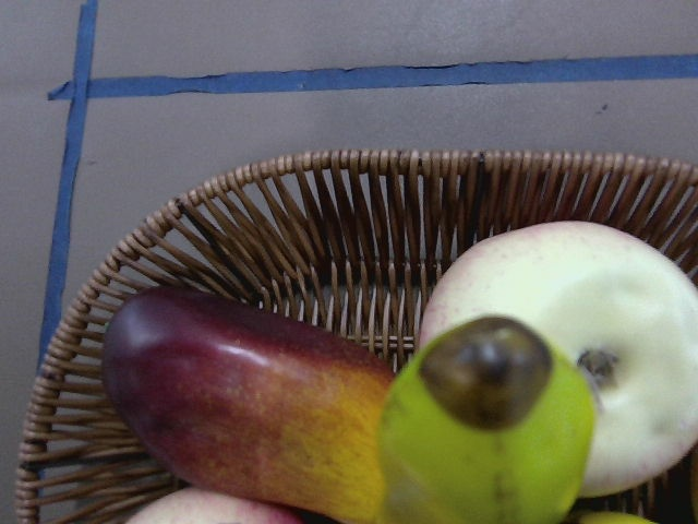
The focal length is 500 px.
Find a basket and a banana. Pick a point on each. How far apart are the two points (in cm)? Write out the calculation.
Basket: pixel (338, 240), depth ≈ 19.7 cm
Banana: pixel (485, 430), depth ≈ 9.6 cm
Difference across the image ≈ 5.0 cm
Depth difference = 19.7 - 9.6 = 10.1 cm
Distance = sqrt(difference across the image^2 + depth difference^2) = sqrt(5.0^2 + 10.1^2) = 11.3 cm
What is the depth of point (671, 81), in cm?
20.4
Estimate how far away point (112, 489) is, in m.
0.195
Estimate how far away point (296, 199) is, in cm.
19.2
